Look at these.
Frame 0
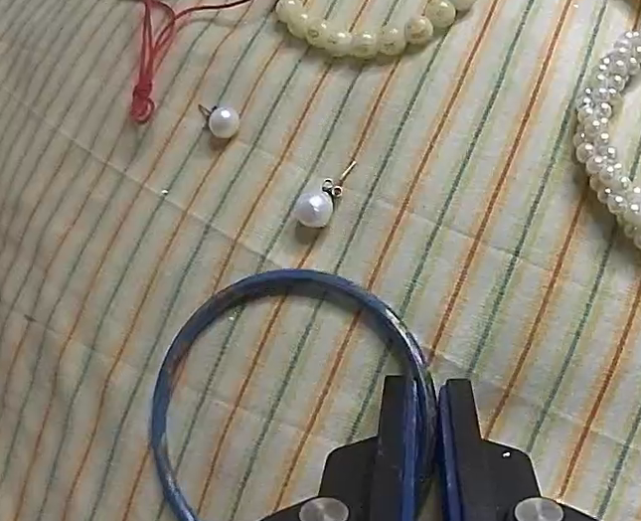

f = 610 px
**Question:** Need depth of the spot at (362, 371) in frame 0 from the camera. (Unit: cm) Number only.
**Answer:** 13.0

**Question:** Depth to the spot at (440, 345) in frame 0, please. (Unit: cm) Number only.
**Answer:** 12.5

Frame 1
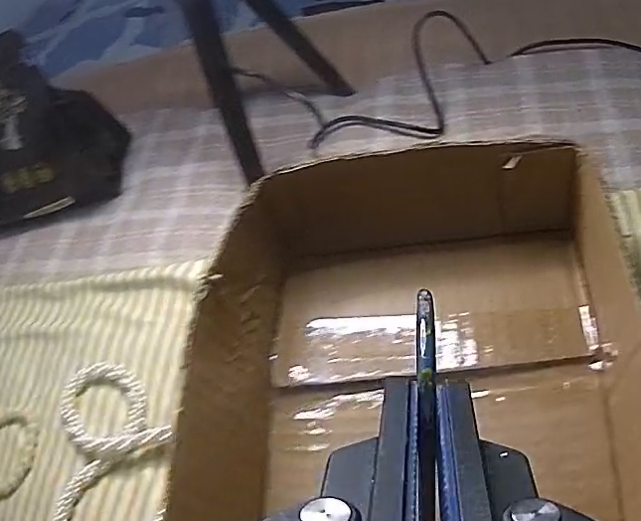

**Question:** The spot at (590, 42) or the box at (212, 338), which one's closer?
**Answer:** box at (212, 338)

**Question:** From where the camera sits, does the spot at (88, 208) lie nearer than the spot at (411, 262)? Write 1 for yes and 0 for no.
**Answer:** 0

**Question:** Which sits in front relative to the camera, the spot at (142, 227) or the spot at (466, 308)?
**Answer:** spot at (466, 308)

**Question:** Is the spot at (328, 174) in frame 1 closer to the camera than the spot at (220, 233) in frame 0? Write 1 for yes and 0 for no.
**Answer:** 0

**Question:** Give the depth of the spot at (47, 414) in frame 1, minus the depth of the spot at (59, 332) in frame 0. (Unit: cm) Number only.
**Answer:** 17.4

